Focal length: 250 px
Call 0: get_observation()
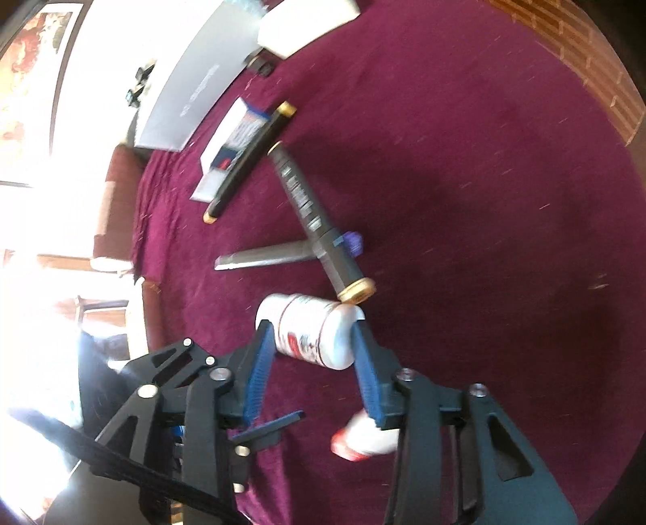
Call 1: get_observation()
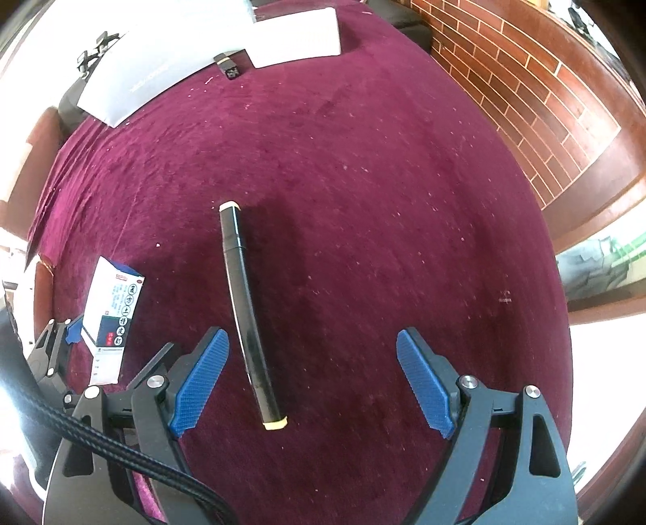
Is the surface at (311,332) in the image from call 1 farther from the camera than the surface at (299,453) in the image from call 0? No.
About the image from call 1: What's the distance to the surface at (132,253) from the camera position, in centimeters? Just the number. 17.6
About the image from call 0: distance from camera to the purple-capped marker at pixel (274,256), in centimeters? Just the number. 18.0
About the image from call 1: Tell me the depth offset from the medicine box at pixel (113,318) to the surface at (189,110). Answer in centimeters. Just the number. 6.7
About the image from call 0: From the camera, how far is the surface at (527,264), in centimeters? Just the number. 8.8
